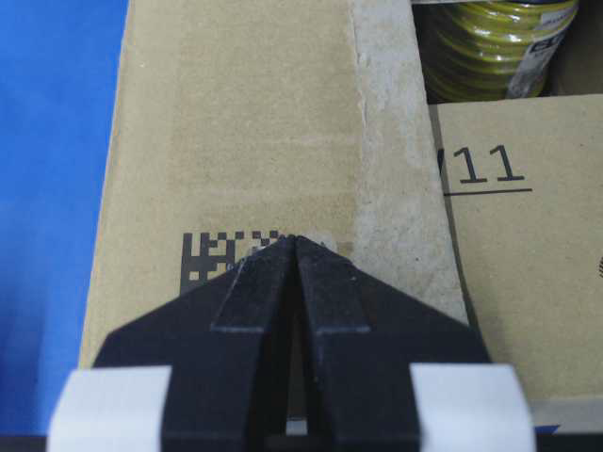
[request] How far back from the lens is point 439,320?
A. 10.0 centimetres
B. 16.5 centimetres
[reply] A. 10.0 centimetres
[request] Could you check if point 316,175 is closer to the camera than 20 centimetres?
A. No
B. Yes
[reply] B. Yes
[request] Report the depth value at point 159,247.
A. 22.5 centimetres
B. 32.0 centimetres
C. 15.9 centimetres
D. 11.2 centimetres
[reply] C. 15.9 centimetres
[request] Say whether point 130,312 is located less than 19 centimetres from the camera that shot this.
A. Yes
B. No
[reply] A. Yes
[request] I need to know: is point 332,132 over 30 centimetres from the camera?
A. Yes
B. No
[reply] B. No
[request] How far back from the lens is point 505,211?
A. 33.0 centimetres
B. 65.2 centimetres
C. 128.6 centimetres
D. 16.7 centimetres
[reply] D. 16.7 centimetres
